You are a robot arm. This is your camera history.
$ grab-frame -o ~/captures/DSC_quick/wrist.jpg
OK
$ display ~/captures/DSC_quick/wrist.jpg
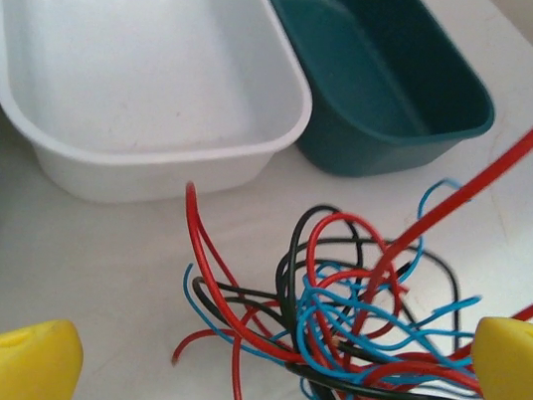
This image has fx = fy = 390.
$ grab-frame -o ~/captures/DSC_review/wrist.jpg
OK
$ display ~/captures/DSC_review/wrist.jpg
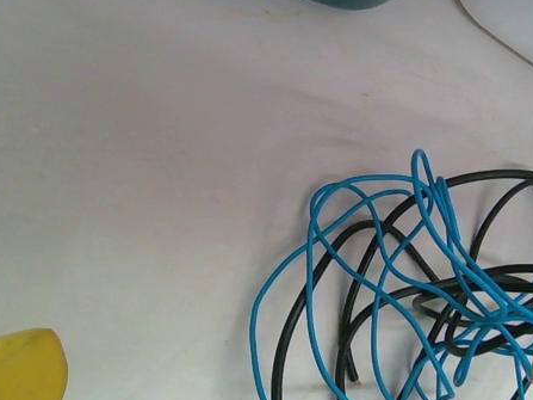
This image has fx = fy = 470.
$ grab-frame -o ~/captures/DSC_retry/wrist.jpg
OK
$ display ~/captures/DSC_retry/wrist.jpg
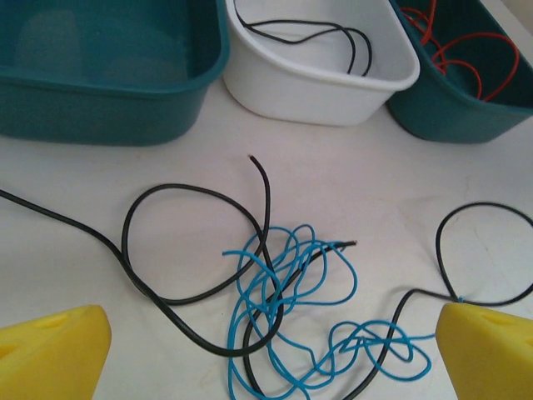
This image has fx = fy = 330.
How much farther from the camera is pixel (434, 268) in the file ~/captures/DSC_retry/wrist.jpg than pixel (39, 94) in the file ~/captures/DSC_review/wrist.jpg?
12.0 cm.
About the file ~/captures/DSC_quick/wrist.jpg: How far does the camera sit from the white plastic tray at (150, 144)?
~25.5 cm.
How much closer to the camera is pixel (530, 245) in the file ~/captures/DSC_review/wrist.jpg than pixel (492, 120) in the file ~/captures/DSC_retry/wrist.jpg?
6.7 cm.
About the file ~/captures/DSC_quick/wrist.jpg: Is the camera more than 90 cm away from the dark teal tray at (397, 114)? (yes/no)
No.
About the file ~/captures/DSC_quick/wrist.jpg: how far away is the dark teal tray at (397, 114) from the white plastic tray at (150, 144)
~22.8 cm.
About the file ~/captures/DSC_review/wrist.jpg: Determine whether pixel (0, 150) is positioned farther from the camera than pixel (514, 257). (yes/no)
No.
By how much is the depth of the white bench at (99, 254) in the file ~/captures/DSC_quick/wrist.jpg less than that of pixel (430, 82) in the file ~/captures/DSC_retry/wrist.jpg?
6.4 cm.
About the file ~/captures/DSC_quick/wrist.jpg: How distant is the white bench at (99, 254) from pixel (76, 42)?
~16.1 cm.
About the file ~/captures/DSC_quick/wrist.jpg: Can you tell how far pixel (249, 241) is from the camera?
~24.9 cm.
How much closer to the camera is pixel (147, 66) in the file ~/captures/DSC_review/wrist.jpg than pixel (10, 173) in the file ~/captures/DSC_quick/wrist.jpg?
7.2 cm.
